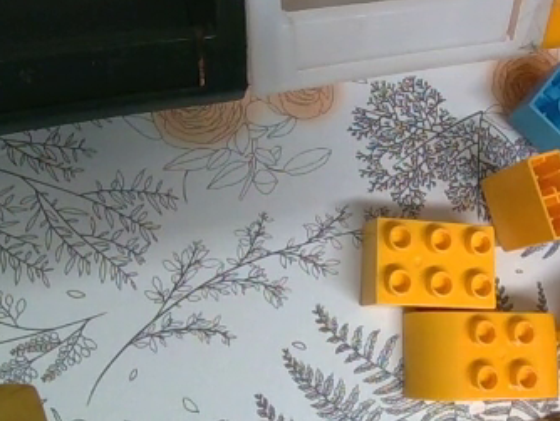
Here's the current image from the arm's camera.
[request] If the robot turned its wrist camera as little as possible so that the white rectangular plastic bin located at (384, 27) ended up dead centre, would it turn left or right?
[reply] Right
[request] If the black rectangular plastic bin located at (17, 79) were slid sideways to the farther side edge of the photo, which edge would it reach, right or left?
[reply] Right
